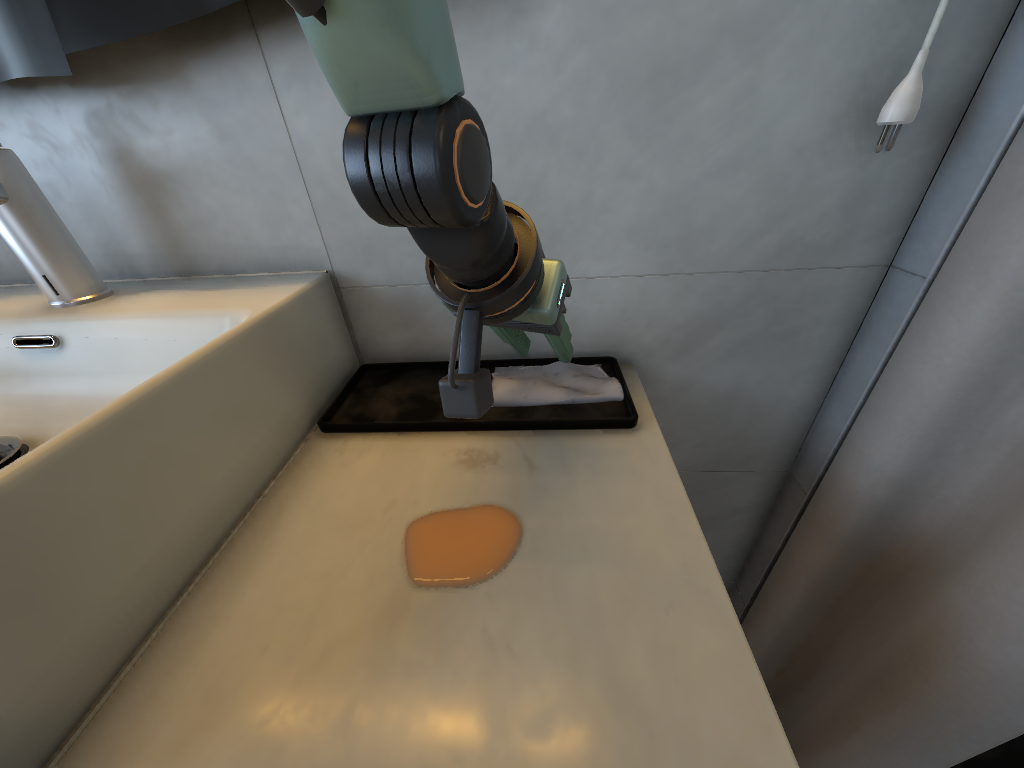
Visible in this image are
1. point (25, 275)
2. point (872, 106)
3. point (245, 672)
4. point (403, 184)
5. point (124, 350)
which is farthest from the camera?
point (25, 275)

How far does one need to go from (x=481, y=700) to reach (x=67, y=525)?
8.98 inches

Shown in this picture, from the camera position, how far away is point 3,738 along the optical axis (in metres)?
0.164

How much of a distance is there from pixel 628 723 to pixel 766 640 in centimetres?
56.4

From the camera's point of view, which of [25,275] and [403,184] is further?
[25,275]

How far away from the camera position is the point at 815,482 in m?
0.491

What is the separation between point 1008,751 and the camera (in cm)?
35.6

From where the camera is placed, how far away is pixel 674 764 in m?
0.167

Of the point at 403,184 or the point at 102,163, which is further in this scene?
the point at 102,163

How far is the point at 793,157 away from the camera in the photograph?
0.336m

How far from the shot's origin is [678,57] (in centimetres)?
30.4

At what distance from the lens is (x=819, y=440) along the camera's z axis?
1.586ft

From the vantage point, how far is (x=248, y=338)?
30.4 centimetres

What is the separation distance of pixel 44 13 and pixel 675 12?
475mm

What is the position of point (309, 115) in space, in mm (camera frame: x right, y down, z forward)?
(-188, -249, 343)

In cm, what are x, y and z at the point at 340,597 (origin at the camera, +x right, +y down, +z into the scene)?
(-11.1, 13.8, 24.0)

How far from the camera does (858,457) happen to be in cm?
38.7

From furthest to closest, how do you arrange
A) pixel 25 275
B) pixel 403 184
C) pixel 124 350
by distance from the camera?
1. pixel 25 275
2. pixel 124 350
3. pixel 403 184

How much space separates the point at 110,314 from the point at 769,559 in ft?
2.950

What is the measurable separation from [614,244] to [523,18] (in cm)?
19.9

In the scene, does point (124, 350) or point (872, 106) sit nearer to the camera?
point (872, 106)

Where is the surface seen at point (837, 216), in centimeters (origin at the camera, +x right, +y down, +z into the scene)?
(31.6, -16.3, 36.0)

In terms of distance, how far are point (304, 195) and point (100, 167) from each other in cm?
21.0
